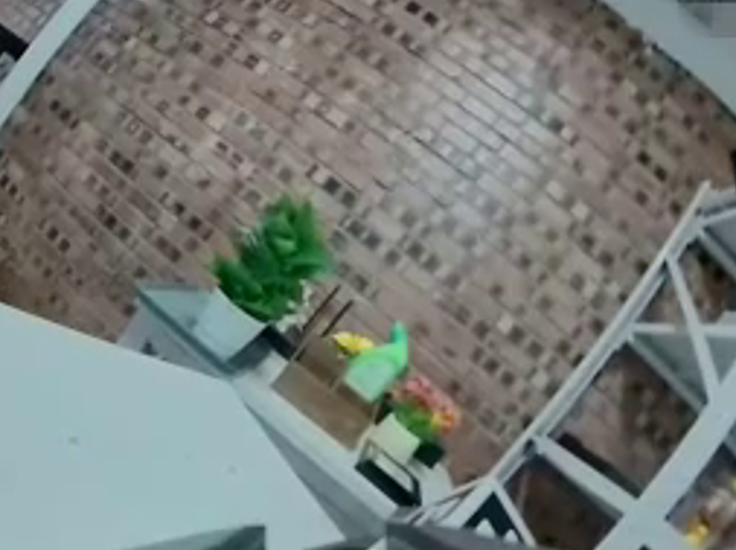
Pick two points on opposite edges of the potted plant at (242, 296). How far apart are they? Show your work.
Actual size ~ 25.3 cm
Endpoints: (200, 339), (315, 224)
Size in pixels = sqrt((315 - 200)**2 + (339 - 224)**2) = 163 px
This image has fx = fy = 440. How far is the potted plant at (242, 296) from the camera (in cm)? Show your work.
Depth = focal length * actual size / size in pixels = 440 * 25.3 / 163 = 68.3 cm
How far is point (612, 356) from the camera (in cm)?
113.4
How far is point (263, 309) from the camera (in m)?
0.663
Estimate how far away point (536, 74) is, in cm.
118.3
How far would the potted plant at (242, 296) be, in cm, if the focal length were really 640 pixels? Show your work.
Depth = focal length * actual size / size in pixels = 640 * 25.3 / 163 = 99.3 cm
